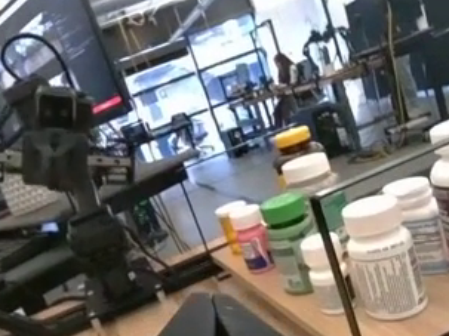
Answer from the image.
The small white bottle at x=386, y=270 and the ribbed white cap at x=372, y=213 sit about 5 cm from each other.
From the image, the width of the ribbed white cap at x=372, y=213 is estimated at 4 cm.
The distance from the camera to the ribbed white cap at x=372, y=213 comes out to 37 cm.
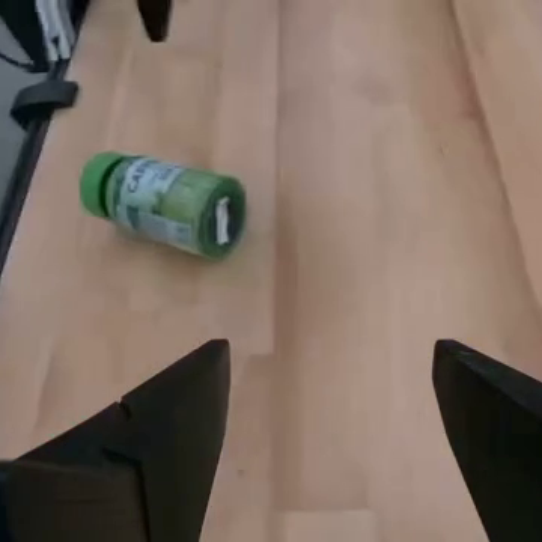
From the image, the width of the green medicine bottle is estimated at 4 cm.
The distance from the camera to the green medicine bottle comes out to 27 cm.
